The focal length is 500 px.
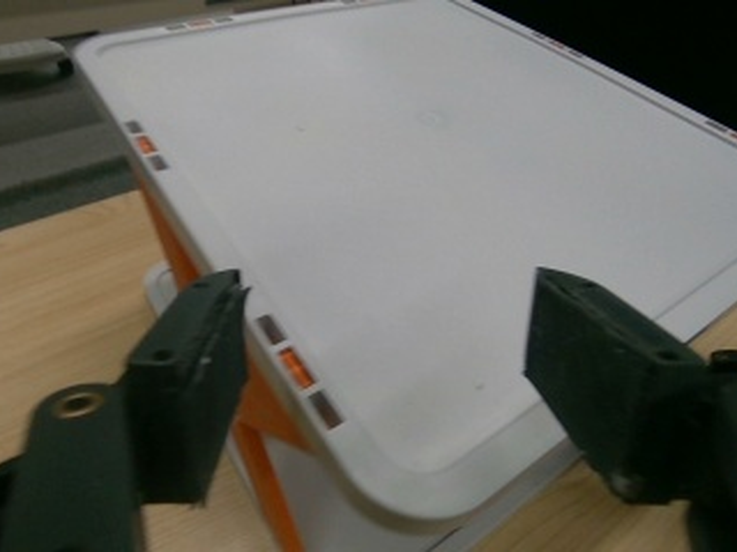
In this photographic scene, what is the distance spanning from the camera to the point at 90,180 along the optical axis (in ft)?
4.16

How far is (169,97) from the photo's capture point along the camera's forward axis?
0.21 m

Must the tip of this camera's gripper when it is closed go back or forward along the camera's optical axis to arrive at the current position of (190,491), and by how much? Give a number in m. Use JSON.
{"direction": "back", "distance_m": 0.044}

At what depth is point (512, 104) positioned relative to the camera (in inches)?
9.51

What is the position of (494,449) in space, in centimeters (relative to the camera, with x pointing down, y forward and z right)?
(4.1, 11.9, 2.9)

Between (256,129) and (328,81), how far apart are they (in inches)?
2.15

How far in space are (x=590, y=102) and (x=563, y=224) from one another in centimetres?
10.3

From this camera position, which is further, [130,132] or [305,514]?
[305,514]

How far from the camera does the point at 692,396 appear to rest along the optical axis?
2.74 inches

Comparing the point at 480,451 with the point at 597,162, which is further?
the point at 597,162

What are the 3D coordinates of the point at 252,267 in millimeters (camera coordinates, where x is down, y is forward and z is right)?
(-2, 148, -35)

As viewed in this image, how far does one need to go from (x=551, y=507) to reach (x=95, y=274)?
0.33 m

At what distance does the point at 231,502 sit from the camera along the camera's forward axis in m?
0.26

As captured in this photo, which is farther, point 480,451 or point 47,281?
point 47,281

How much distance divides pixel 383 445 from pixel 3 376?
28.1cm

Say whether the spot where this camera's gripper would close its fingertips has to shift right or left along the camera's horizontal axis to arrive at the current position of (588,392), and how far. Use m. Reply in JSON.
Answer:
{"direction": "right", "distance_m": 0.033}

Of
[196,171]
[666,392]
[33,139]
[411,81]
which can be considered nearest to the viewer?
[666,392]

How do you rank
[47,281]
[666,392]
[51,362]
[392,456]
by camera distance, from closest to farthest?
1. [666,392]
2. [392,456]
3. [51,362]
4. [47,281]

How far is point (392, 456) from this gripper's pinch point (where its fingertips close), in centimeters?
3.4

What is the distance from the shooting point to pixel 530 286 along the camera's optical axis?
161 mm

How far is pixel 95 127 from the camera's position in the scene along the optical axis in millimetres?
1421

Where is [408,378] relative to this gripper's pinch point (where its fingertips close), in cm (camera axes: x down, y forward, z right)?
(1.9, 1.7, 0.9)

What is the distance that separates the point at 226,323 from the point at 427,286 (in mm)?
83

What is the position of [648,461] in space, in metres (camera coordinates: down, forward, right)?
(0.026, 0.073, 0.039)

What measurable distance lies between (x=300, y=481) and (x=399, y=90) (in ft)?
0.67

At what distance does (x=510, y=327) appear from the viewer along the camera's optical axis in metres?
0.15

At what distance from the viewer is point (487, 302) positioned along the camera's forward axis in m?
0.15
